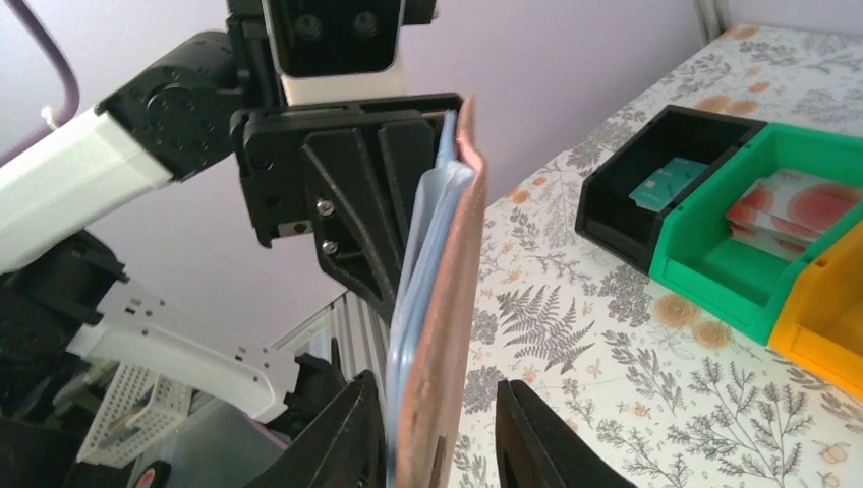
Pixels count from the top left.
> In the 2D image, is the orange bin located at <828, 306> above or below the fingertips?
The orange bin located at <828, 306> appears above the fingertips in the 2D image.
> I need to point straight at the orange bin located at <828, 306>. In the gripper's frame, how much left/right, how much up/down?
It's 298 millimetres right and 113 millimetres down in the gripper's frame.
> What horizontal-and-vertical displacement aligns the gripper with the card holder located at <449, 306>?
1 millimetre to the right and 22 millimetres up.
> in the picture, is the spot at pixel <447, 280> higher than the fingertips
Yes.
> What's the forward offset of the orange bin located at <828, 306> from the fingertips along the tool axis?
Estimated 219 millimetres.
